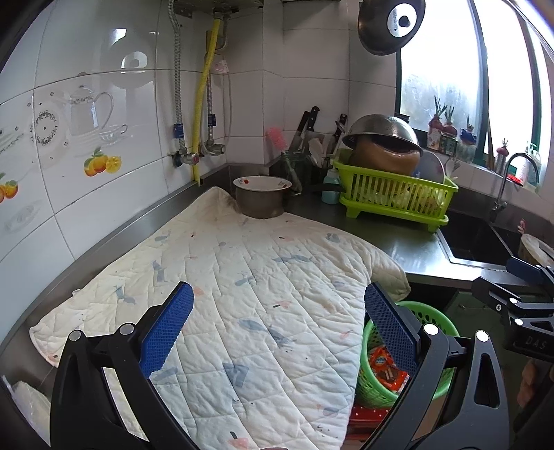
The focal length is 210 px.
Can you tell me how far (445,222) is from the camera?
53.6 cm

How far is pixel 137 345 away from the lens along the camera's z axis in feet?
0.198

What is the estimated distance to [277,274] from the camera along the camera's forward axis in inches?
17.43

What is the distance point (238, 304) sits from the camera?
37.2 cm

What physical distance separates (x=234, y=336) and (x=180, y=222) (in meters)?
0.377

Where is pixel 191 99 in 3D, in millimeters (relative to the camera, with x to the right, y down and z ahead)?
(-261, -371, 518)

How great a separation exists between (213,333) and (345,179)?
53.7cm

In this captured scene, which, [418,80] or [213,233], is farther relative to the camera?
[418,80]

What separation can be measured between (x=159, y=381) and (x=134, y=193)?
41.1 centimetres

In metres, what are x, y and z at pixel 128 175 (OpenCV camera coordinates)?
(-0.350, -0.112, 0.397)

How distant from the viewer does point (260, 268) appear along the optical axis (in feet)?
1.502

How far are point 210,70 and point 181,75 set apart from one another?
0.430ft

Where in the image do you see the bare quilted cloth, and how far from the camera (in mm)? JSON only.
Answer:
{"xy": [249, 277], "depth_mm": 436}

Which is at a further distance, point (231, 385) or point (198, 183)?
point (198, 183)

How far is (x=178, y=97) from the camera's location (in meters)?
0.433

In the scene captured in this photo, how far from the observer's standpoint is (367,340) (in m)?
0.360

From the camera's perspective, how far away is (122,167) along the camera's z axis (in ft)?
1.232
